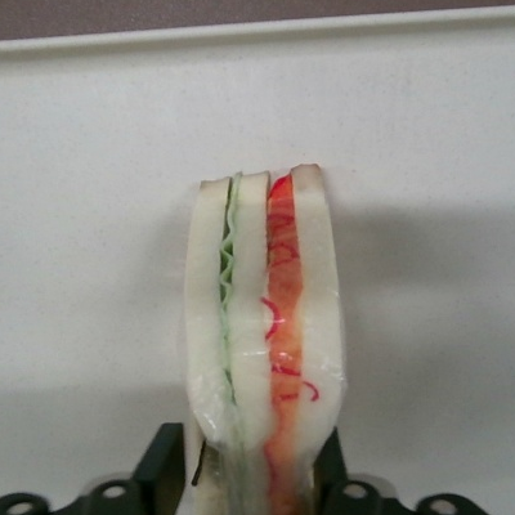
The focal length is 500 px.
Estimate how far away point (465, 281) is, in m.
0.204
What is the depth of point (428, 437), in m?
0.223
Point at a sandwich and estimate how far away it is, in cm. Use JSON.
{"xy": [264, 345], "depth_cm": 13.7}
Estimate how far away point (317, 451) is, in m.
0.137
